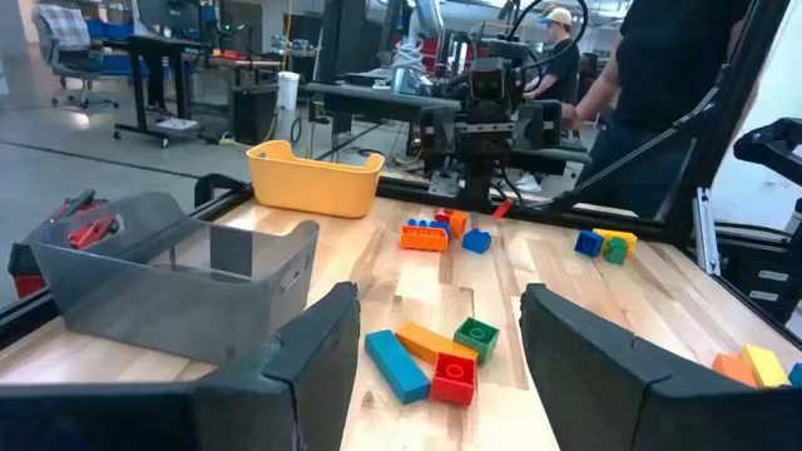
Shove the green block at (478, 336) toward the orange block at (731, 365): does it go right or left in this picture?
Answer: Right
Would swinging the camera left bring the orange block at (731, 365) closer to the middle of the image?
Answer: No
